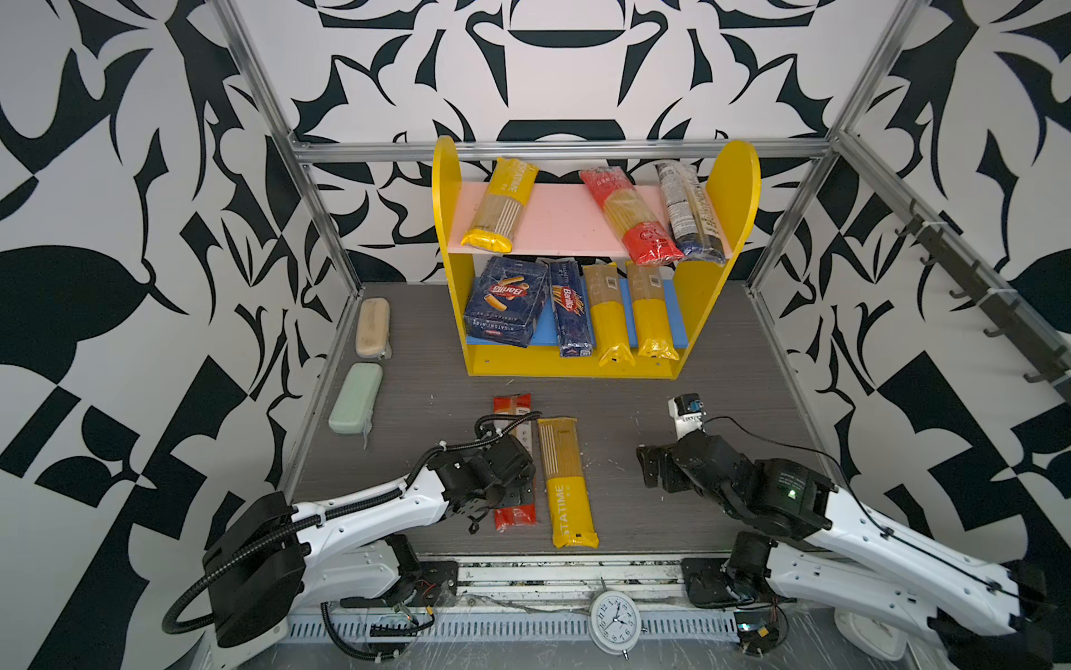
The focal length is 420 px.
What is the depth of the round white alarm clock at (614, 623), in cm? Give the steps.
Endpoints: (588, 623), (641, 623)
True span ≈ 8.4 cm
Span in the image = 641 − 588 = 53 px
Distance = focal length × true span ÷ span in the image = 420 × 8.4 ÷ 53 = 66.6 cm
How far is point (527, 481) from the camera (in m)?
0.76
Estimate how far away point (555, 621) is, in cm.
71.6
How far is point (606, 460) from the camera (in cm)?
90.0
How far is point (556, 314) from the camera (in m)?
0.93
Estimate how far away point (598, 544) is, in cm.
78.3
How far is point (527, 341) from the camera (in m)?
0.90
